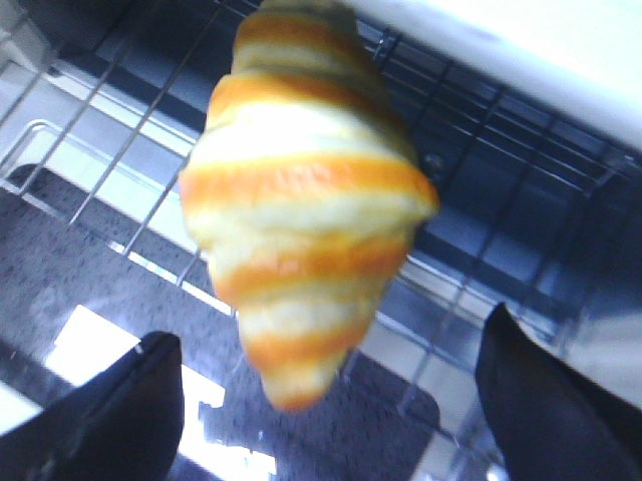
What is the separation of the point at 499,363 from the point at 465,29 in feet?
0.212

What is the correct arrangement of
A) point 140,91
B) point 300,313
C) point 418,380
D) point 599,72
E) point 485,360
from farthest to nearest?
point 140,91
point 418,380
point 300,313
point 485,360
point 599,72

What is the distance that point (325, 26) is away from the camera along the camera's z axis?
0.158m

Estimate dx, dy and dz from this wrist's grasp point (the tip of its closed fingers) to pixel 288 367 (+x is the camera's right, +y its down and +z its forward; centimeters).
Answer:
(-1.2, 0.9, 3.0)

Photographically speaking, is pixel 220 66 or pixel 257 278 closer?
pixel 257 278

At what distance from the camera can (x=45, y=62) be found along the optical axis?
0.227 metres

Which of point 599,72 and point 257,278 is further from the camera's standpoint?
point 257,278

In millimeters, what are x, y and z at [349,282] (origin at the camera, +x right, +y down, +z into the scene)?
(9, 15, 142)

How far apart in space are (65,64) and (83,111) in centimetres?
2.5

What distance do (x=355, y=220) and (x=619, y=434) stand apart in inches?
3.13

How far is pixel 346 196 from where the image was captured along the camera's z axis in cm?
13.3

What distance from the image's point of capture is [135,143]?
227 mm

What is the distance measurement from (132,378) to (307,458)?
0.168 metres

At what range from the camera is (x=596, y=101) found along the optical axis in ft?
0.270

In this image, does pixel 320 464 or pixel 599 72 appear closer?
pixel 599 72

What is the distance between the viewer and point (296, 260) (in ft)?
0.453

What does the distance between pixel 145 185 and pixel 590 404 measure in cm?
19.5

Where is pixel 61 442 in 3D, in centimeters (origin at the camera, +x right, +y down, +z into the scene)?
(-3.7, 3.1, 7.1)

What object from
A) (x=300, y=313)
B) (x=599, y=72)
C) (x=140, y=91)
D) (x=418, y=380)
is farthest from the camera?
(x=140, y=91)

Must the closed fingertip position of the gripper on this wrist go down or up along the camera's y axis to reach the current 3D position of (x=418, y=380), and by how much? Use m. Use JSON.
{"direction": "down", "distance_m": 0.033}

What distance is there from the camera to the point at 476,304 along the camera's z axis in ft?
0.711

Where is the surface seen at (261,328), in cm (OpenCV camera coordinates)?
(-1.6, 2.9, 14.3)

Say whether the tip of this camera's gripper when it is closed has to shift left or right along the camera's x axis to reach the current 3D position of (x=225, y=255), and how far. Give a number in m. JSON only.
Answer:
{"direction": "left", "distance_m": 0.031}

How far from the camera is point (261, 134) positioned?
0.468 feet

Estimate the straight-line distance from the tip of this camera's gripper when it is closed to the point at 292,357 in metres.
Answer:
0.030

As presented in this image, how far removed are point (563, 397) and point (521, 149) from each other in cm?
18.5

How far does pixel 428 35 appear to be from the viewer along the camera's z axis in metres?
0.089
